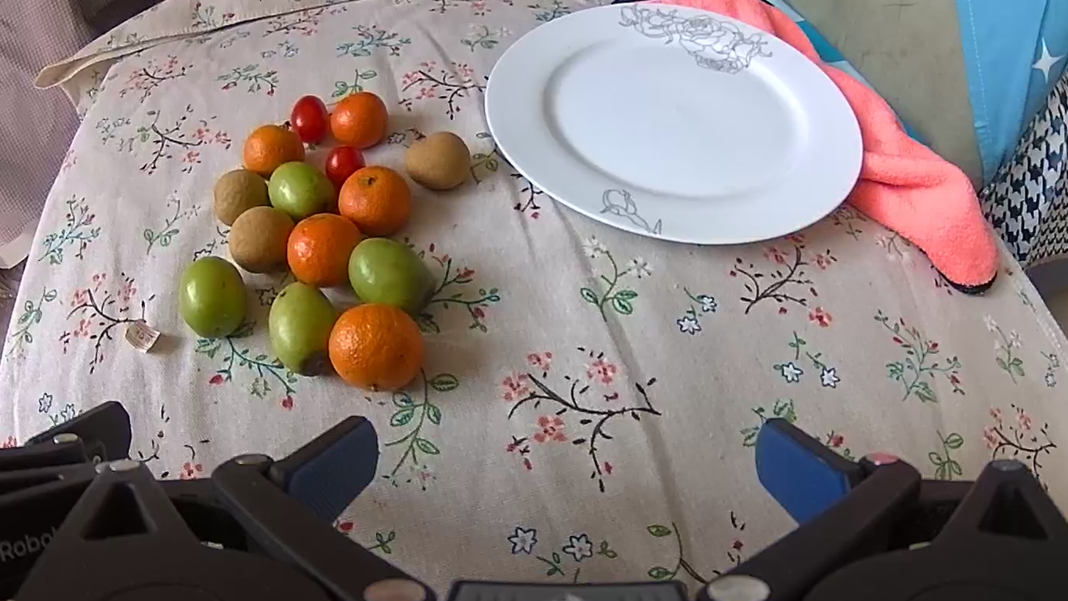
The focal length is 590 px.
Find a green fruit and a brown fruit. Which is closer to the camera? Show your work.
Green fruit: at (300, 326), depth ≈ 19.2 cm
Brown fruit: at (436, 161), depth ≈ 24.7 cm
Depths: 19.2 < 24.7
Answer: green fruit
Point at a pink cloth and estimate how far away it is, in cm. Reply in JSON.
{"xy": [917, 198], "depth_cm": 26.9}
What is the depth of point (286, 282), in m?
0.229
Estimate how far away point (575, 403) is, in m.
0.208
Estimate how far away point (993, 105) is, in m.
0.293
